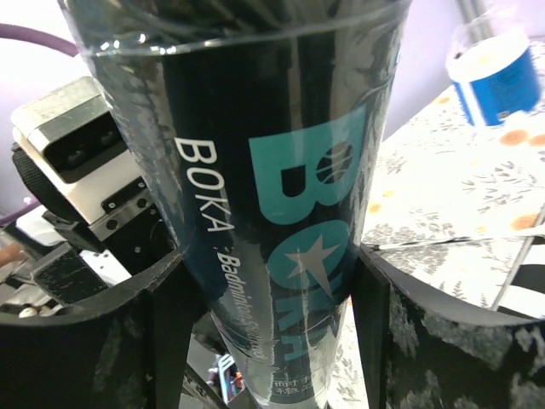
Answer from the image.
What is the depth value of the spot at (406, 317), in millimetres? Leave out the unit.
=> 79
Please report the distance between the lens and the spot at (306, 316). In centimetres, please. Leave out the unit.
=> 10.8
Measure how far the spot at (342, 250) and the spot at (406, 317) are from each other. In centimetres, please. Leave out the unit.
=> 2.5
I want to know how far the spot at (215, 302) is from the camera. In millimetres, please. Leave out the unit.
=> 111
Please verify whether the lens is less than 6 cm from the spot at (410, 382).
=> no
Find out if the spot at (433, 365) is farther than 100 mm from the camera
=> no
